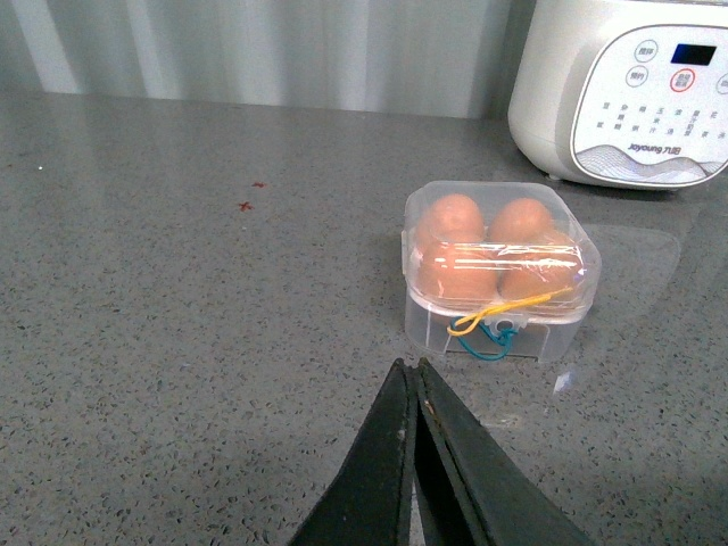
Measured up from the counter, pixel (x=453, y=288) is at 4.5 cm.
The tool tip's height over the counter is 10.0 cm.
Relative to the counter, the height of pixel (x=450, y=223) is 5.5 cm.
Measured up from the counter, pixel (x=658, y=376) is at 0.0 cm.
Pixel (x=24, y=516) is 0.0 cm above the counter.
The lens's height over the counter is 17.4 cm.
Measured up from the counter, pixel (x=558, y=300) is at 4.5 cm.
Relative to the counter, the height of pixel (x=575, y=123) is 7.1 cm.
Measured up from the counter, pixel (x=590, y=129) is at 6.8 cm.
